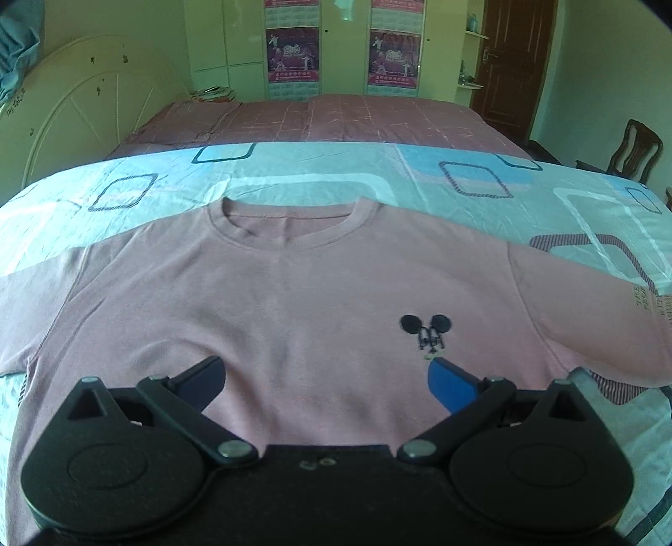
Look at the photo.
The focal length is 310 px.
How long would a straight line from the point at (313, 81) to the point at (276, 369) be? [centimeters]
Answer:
240.5
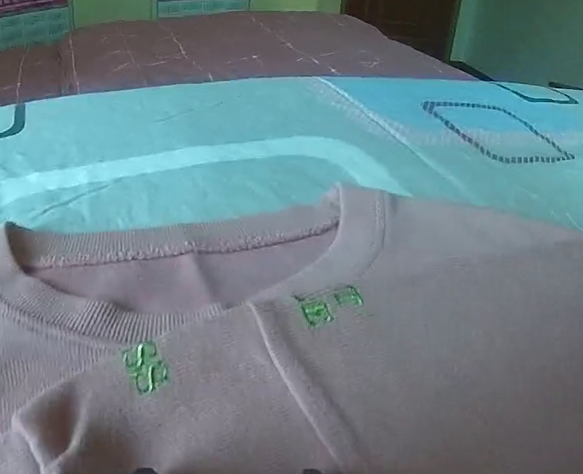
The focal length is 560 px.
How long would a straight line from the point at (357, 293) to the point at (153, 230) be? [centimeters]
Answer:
10.1
